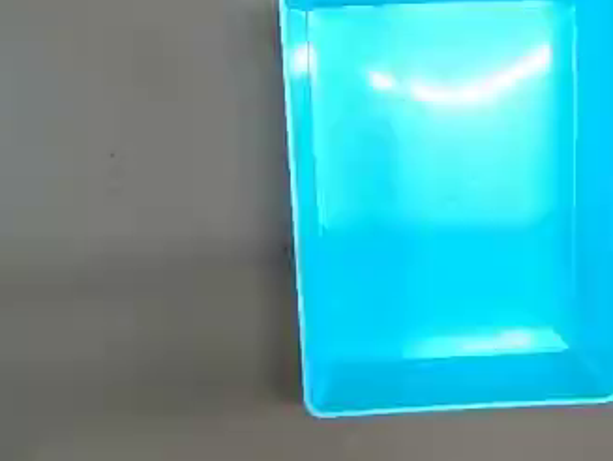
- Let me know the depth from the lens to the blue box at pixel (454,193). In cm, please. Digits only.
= 60.7
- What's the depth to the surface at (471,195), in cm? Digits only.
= 60.6
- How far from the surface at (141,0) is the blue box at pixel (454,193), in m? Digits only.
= 0.296
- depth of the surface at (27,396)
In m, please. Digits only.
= 0.663
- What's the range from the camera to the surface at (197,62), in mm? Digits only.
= 612
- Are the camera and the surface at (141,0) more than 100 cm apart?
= no
